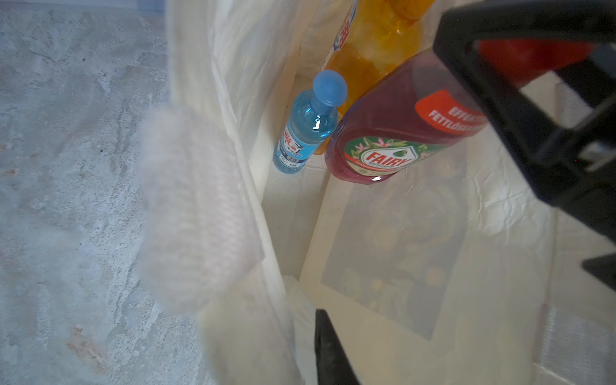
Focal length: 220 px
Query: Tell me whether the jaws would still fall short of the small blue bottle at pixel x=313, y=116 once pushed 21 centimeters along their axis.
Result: nope
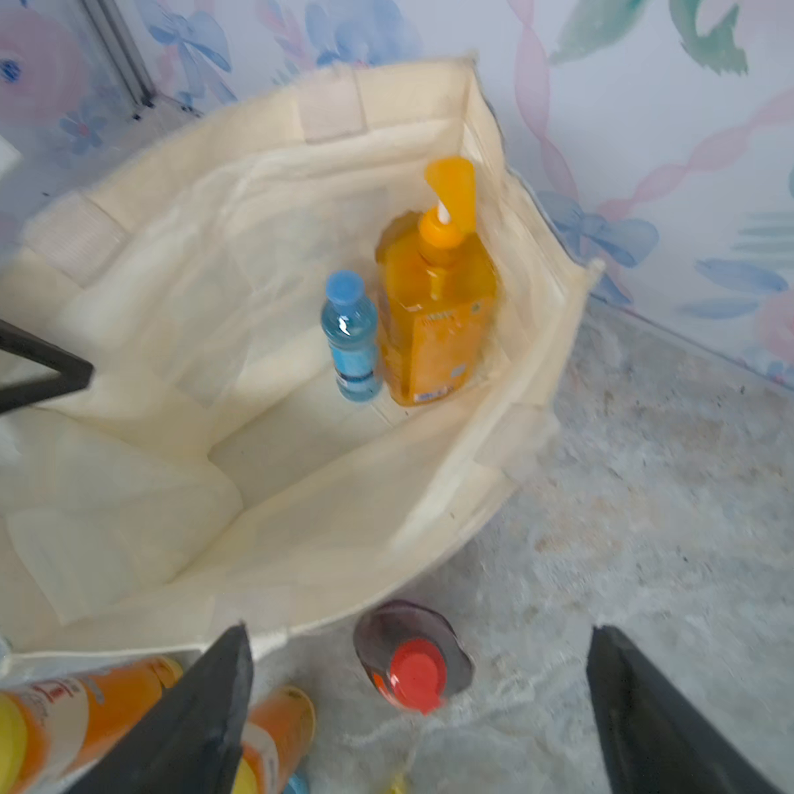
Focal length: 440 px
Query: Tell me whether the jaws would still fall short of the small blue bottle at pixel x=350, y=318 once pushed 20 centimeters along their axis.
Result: yep
